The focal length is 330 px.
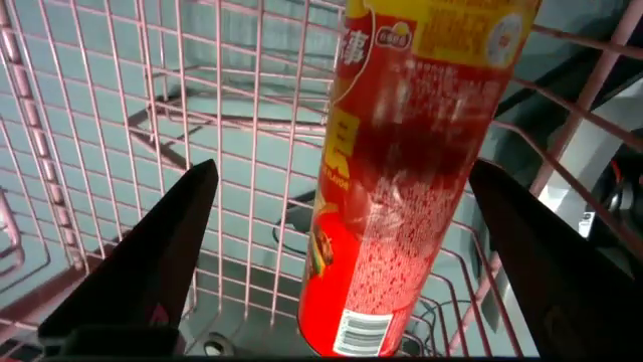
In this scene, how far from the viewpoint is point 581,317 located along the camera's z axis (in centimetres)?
7.3

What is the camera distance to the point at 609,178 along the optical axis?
0.605 m

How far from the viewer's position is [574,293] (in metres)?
0.074

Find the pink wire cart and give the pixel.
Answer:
[120, 111]

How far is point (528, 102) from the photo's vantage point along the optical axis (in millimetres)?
741

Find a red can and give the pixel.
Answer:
[403, 172]

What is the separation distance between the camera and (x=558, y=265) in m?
0.080

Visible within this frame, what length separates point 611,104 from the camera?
0.512m
